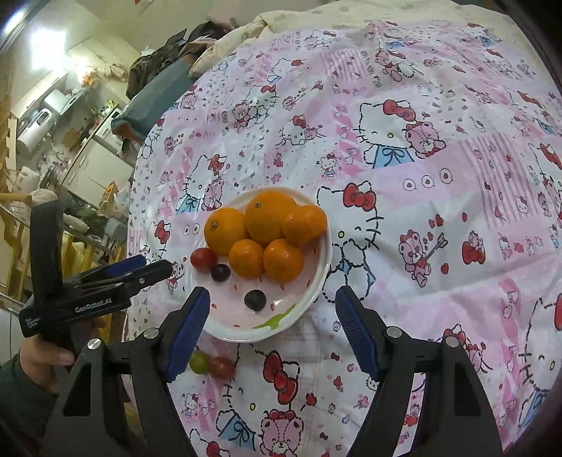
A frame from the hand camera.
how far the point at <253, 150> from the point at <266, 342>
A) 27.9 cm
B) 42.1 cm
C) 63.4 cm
A

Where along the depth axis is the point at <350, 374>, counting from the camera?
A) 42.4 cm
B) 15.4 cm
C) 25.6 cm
B

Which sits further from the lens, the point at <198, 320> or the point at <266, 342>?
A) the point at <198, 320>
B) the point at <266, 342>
B

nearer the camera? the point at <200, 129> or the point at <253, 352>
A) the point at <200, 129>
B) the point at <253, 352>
B

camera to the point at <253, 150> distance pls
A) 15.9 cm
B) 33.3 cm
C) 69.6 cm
B

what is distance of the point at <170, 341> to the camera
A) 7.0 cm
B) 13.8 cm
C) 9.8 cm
A

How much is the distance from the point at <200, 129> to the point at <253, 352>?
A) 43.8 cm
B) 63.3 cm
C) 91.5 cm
A

